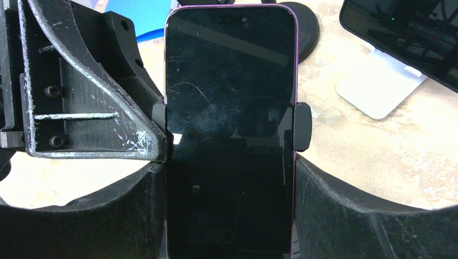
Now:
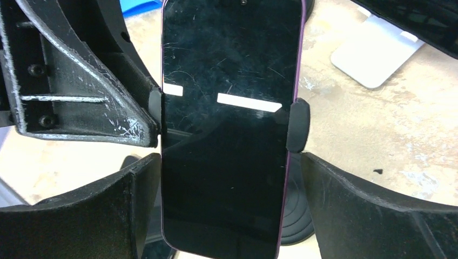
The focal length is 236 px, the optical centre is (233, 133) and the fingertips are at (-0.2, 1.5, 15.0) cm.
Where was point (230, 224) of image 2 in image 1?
out of view
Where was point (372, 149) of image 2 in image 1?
[379, 180]
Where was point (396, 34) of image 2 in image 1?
[400, 69]
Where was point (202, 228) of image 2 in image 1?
out of view
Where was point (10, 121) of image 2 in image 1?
[22, 142]
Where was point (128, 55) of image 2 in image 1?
[141, 78]
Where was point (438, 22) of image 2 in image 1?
[436, 54]
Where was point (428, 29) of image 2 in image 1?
[427, 62]
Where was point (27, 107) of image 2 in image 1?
[39, 126]
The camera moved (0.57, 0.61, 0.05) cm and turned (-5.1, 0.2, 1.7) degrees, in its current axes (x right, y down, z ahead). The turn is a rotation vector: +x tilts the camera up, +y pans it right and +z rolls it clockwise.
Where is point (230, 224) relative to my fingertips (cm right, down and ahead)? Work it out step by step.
Same point in image 1: out of view, so can't triangulate
Depth ~ 13.0 cm
Right of the camera = (x - centre x) * depth / focal length = (230 - 233) * 13.0 / 236 = -0.2 cm
Down from the camera = (y - centre y) * depth / focal length = (224 - 133) * 13.0 / 236 = 5.0 cm
From the fingertips = (right, down, depth) - fingertips = (-0.2, 5.0, 13.0) - (-0.2, 1.5, 15.0) = (0.0, 3.5, -2.0) cm
Between the fingers? maybe
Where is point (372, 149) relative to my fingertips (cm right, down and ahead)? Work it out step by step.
Same point in image 1: (379, 180)
Lens distortion: small
Without the rotation = (379, 180) rotated by (5.1, -0.2, -1.7) degrees = (377, 154)
Disparity in x = 377 - 372 = 5 px, too small to triangulate
Depth ~ 25.2 cm
Right of the camera ~ 15.0 cm
Down from the camera ~ 1.8 cm
From the fingertips = (right, down, depth) - fingertips = (15.0, 1.8, 25.2) - (-0.2, 1.5, 15.0) = (15.2, 0.3, 10.2) cm
Between the fingers? no
